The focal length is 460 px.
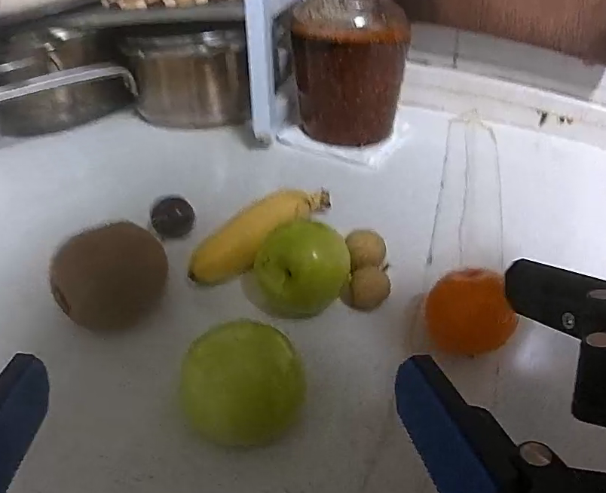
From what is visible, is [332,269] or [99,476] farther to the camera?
[332,269]

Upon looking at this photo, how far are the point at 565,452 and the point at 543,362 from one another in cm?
5.5

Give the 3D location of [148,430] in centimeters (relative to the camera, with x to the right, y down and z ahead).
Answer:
(-6.5, 8.2, 18.4)

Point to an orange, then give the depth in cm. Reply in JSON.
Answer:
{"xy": [469, 311], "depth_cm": 20.3}

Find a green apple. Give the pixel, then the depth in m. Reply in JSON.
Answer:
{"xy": [243, 383], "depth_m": 0.165}

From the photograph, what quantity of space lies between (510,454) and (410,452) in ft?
0.387

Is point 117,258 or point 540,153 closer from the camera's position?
point 117,258

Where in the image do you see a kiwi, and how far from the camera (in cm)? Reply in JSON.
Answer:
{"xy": [108, 275], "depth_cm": 20.4}

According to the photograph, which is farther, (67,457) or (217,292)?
(217,292)

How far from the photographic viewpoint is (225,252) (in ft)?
0.820

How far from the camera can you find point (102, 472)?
0.164 m

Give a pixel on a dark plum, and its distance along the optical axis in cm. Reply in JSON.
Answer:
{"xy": [172, 217], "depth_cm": 28.0}

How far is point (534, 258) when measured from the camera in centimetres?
28.7

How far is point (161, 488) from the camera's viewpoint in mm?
163

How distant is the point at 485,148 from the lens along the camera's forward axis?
0.411 meters

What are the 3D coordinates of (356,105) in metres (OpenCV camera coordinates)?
(0.046, -0.113, 0.366)

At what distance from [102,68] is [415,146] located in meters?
0.304

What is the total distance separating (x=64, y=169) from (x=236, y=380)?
11.74 inches

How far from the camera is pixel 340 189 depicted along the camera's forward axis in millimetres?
345

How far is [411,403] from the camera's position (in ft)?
0.352

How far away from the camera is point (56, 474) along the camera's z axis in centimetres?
16.0

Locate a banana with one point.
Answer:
[254, 232]
